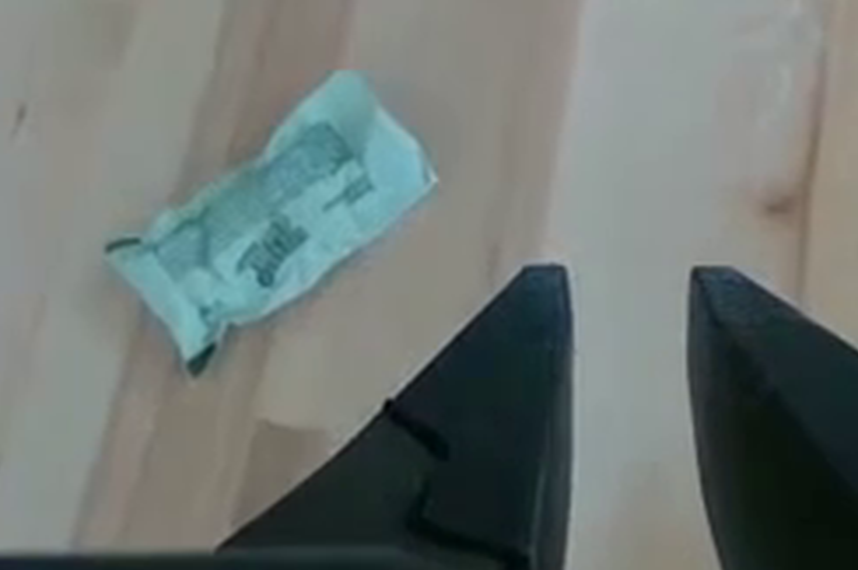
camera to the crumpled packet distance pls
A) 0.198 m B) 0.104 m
A
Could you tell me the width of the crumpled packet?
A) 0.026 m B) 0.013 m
A
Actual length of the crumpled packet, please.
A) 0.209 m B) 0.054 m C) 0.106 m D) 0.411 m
B
